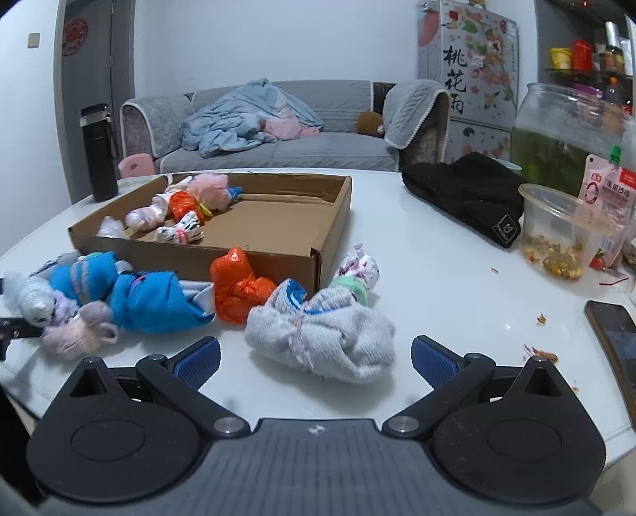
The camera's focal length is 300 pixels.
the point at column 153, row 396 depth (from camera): 7.4 cm
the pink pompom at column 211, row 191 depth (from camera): 38.4 cm
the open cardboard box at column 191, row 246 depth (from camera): 22.9 cm
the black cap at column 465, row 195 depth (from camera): 37.7 cm
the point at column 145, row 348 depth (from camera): 19.4 cm
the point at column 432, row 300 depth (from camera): 24.3 cm
